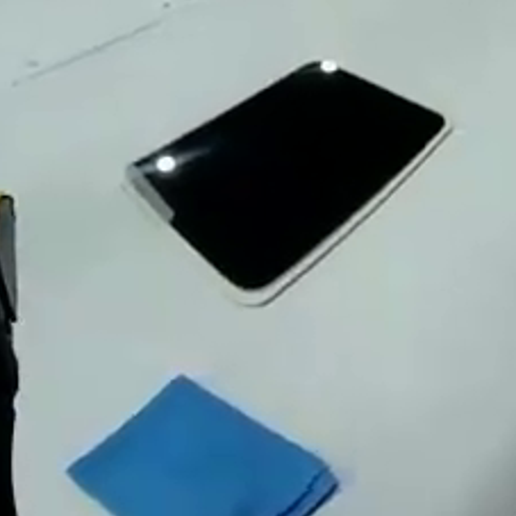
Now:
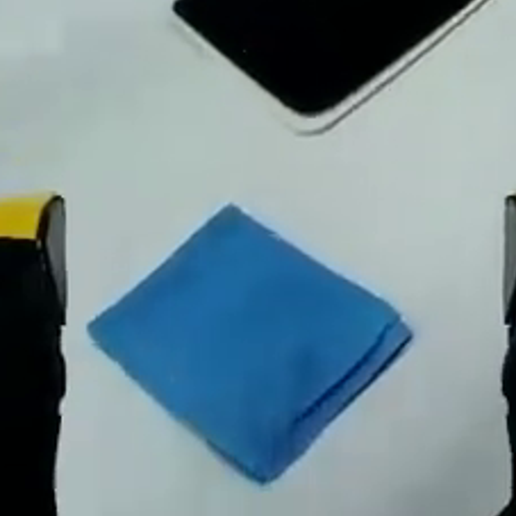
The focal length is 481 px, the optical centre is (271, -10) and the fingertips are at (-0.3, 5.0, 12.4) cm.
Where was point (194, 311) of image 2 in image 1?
[151, 463]
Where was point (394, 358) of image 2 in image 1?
[321, 503]
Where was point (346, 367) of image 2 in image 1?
[279, 510]
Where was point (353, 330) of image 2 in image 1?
[285, 480]
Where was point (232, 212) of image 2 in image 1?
[183, 382]
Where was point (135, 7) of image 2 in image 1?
[92, 168]
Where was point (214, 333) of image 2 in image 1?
[169, 480]
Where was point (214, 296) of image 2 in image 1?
[168, 451]
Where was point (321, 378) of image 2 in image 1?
out of view
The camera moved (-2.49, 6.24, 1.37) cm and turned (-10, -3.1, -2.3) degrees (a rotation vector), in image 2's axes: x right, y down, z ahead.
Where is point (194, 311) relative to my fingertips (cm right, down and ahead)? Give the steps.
Same point in image 1: (151, 463)
Lens distortion: too large to triangulate
Depth: about 16.3 cm
Right of the camera: about -3.2 cm
Down from the camera: about 13.1 cm
From the fingertips = (right, down, depth) - fingertips = (-3.2, 13.1, 16.3) - (-0.3, 5.0, 12.4) = (-2.9, 8.1, 3.9) cm
Between the fingers? no
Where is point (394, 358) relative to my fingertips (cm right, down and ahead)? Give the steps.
Same point in image 1: (321, 503)
Lens distortion: too large to triangulate
Depth: about 14.9 cm
Right of the camera: about 5.0 cm
Down from the camera: about 15.0 cm
From the fingertips = (right, down, depth) - fingertips = (5.0, 15.0, 14.9) - (-0.3, 5.0, 12.4) = (5.3, 10.0, 2.5) cm
Between the fingers? no
